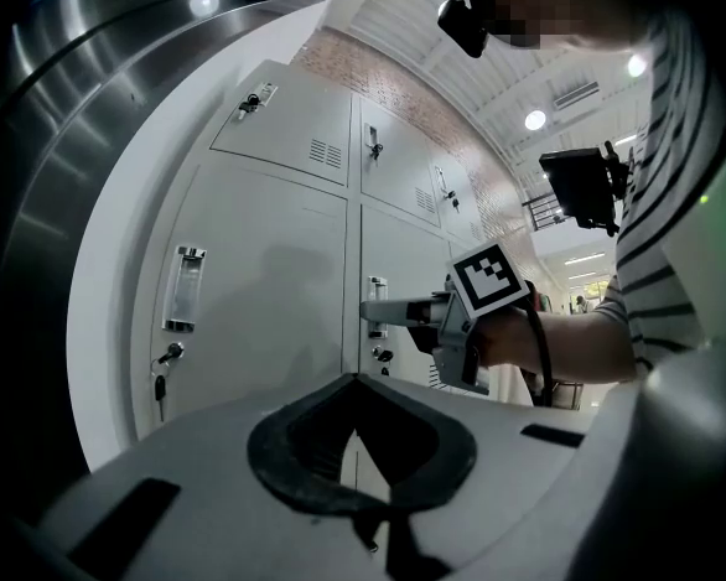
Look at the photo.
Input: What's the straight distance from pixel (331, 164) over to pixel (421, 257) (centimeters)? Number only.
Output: 28.0
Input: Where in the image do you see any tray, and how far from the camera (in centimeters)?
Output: no tray in view
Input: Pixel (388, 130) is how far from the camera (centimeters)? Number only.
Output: 46.1
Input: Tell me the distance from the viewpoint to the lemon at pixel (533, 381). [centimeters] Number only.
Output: not found
